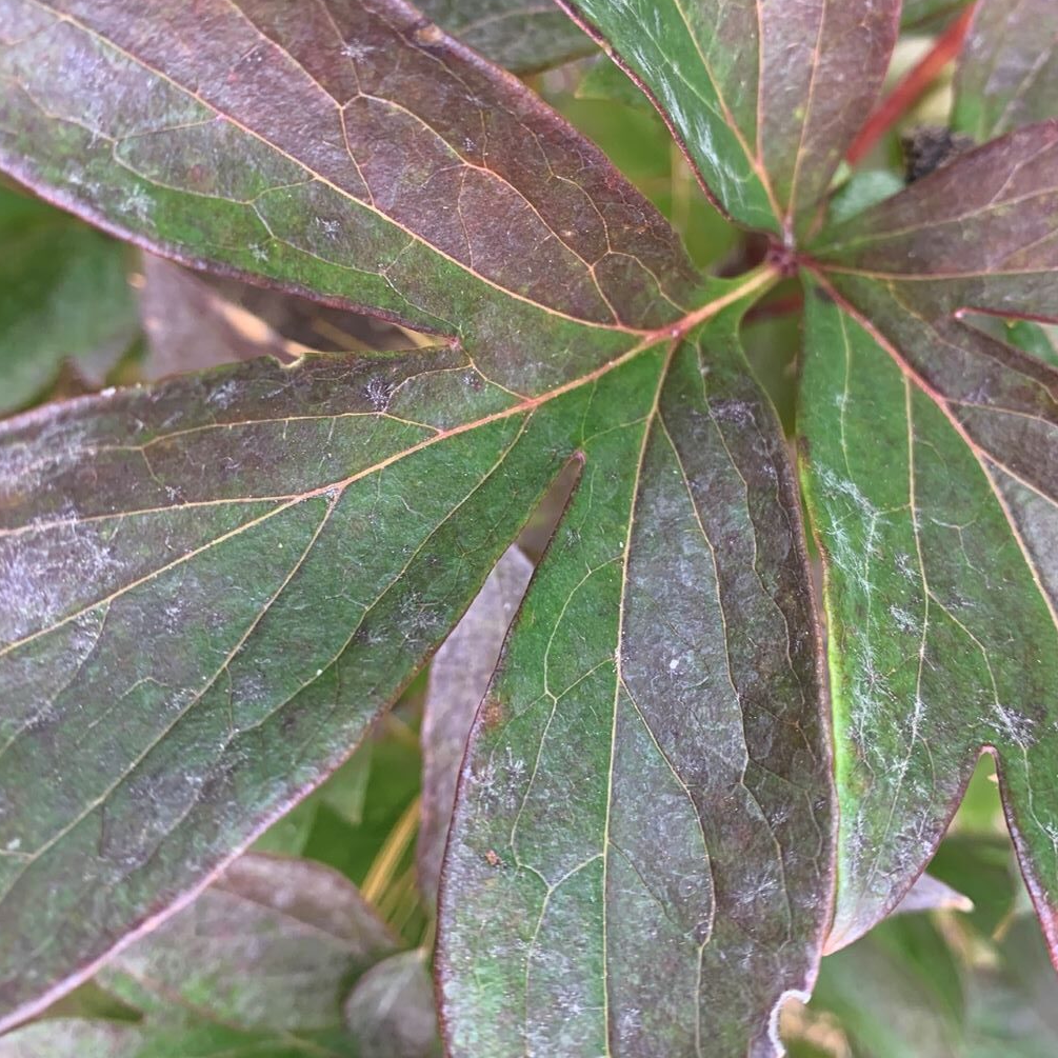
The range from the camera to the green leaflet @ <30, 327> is 0.156m.
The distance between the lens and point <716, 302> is 0.118m.
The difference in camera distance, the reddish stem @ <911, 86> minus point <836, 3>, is 0.061m.
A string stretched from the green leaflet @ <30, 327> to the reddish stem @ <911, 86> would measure 0.106m.
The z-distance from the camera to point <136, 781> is 0.095m.
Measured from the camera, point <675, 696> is 0.102m away.
